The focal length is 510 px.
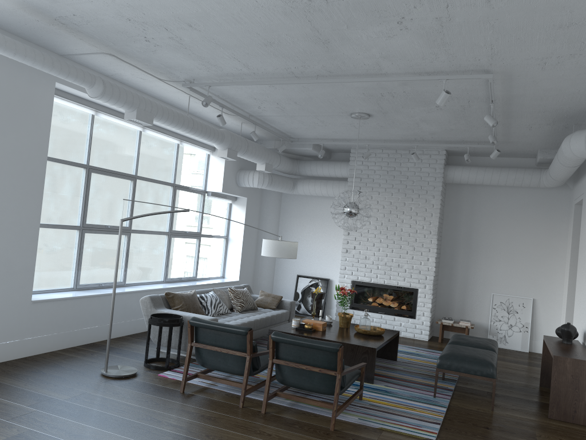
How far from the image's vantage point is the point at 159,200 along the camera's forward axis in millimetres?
26259

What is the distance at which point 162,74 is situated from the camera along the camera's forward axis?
5.80m

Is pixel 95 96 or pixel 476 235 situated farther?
pixel 476 235

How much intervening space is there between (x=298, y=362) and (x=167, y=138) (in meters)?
4.61

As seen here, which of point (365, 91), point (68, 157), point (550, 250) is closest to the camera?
point (365, 91)

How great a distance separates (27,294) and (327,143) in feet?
16.9

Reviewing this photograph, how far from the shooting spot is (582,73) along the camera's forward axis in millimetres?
4514

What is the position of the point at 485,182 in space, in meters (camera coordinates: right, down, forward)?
(3.20, -0.62, 8.45)

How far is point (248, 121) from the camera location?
783cm

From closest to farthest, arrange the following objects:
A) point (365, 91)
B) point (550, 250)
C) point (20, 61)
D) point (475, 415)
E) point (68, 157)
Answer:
point (20, 61) → point (475, 415) → point (365, 91) → point (550, 250) → point (68, 157)

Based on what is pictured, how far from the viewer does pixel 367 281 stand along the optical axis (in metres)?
8.93

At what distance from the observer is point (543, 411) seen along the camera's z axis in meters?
5.19

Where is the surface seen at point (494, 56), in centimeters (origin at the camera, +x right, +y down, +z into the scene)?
(171, -139, 432)

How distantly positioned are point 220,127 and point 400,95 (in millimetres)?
3735

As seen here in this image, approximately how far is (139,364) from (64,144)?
17.2 m

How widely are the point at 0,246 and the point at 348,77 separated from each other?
3.87 meters

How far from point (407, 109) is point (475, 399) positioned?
342cm

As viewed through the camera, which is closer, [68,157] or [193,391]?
[193,391]

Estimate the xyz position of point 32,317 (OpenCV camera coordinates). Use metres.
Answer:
(-2.77, 1.04, 5.40)

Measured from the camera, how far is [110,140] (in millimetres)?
23031

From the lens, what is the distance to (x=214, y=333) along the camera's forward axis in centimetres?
468

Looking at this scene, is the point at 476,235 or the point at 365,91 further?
the point at 476,235

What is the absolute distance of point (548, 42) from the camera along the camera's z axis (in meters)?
3.93
